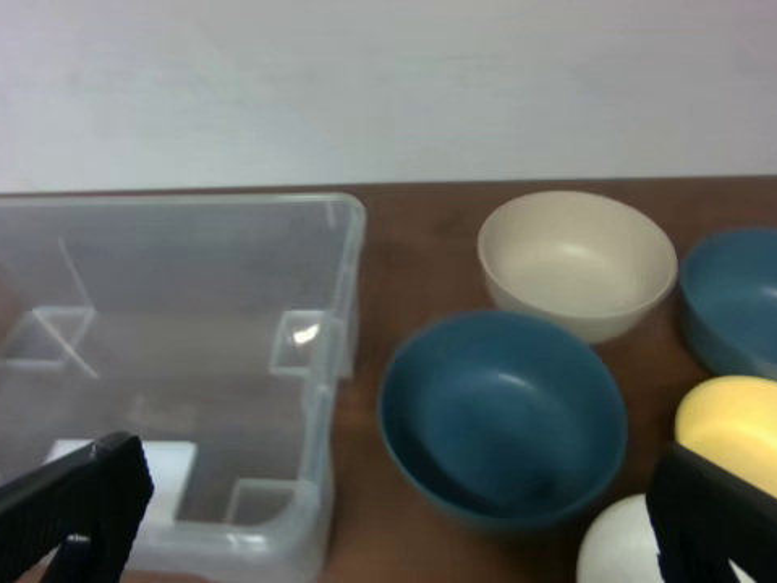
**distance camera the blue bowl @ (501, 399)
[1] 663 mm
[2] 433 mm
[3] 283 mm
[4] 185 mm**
2

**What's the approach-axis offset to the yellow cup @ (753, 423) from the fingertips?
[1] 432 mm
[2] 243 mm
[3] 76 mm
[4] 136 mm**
2

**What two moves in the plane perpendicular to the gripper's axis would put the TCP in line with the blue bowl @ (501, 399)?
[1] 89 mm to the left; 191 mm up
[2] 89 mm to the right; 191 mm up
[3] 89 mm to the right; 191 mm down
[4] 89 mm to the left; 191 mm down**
3

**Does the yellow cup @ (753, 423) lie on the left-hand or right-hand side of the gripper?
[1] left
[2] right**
2

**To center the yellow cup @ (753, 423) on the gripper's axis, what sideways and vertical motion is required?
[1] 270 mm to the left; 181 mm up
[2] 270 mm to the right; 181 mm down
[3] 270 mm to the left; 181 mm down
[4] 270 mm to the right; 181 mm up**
2

